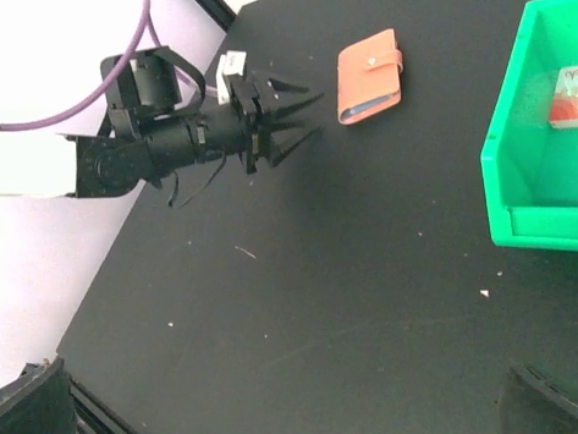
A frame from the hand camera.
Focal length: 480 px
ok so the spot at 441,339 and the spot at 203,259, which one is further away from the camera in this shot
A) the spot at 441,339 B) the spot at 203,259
B
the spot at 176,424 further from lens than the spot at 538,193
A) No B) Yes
B
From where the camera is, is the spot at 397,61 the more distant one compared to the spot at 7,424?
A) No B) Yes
B
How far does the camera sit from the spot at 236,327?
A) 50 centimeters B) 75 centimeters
A
